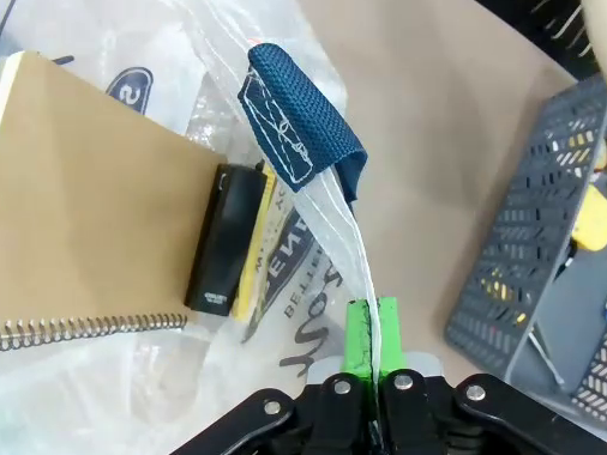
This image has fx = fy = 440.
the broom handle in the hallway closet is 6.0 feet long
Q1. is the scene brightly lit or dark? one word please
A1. bright

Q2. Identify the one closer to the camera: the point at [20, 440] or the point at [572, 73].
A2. The point at [20, 440]

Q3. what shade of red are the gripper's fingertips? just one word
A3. green

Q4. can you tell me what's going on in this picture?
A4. a gripper with bright fingertips is holding a whitish strip with a blue fabric piece on it, above a table with a spiral notebook, a black stapler-like object, plastic packaging and a grey basket.

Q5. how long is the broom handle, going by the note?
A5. 6.0 feet

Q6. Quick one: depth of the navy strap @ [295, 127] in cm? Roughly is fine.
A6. 14 centimeters

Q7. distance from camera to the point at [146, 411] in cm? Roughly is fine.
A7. 35 centimeters

